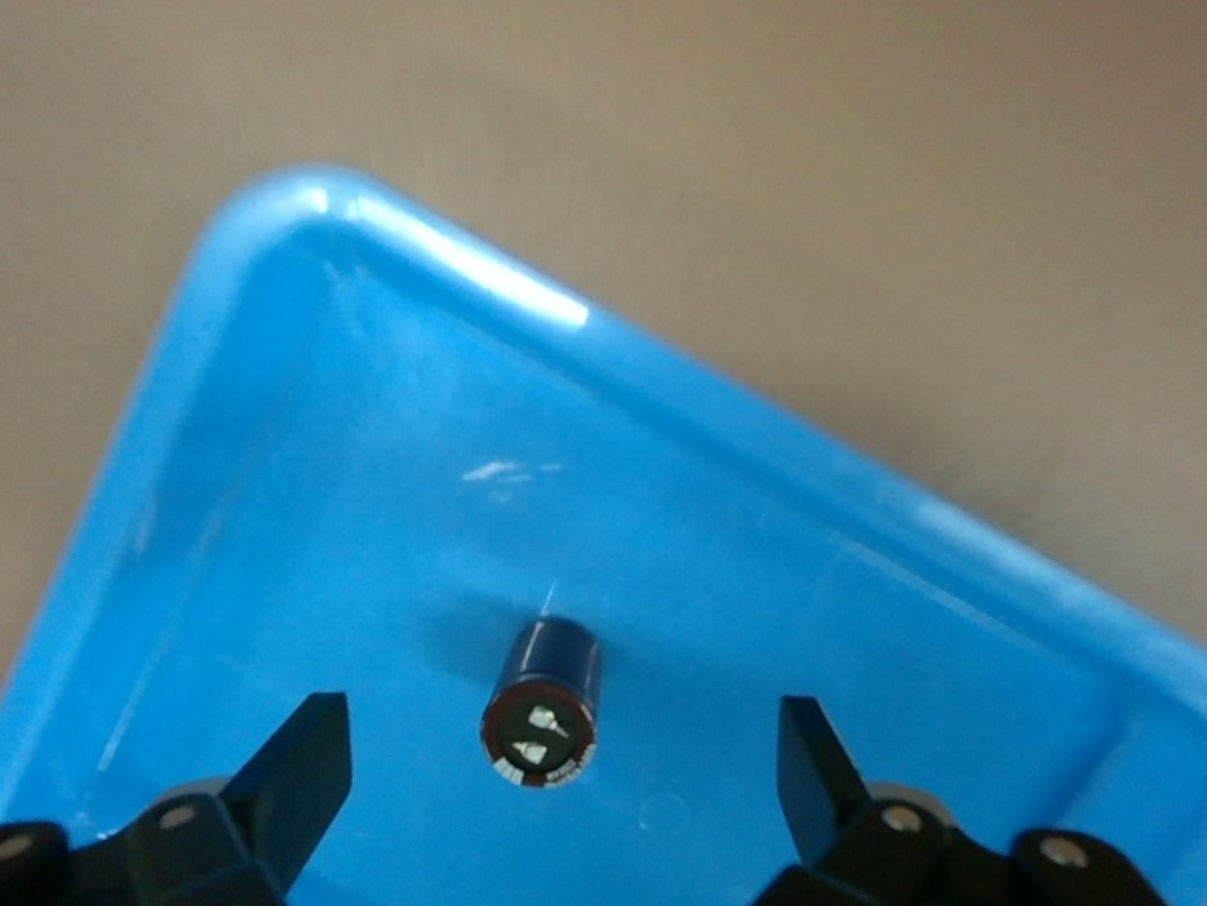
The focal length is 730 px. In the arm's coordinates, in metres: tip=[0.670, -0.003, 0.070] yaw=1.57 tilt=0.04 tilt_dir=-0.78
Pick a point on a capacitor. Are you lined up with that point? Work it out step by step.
Capacitor: at (538, 718)
Spot straight below the gripper: (574, 680)
Error right in the image ≈ -0.009 m
Error up in the image ≈ -0.007 m
Image right, in the arm's axes = (cos(yaw), sin(yaw)) = (cos(1.57), sin(1.57)) = (0.001, 1.000)
Image up, in the arm's axes = (-sin(yaw), cos(yaw)) = (-1.000, 0.001)
Move = error right × image right + error up × image up = -0.009 × (0.001, 1.000) + (-0.007) × (-1.000, 0.001) = (0.007, -0.009) m
New position = tip + move = (0.670, -0.003) + (0.007, -0.009) = (0.677, -0.012) m
Length of the move = √(0.007² + (-0.009)²) = 0.011 m
Lined up (within 0.02 m)? 0.011 < 0.02, so yes
